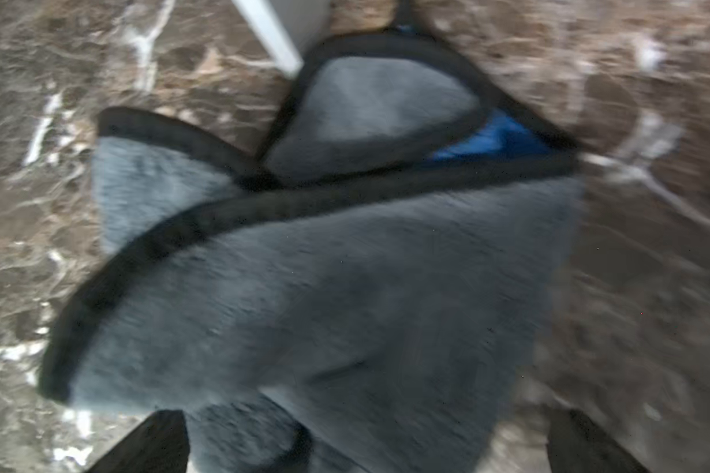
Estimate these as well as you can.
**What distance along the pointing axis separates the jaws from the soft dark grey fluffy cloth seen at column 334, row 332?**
Something like 3.9 cm.

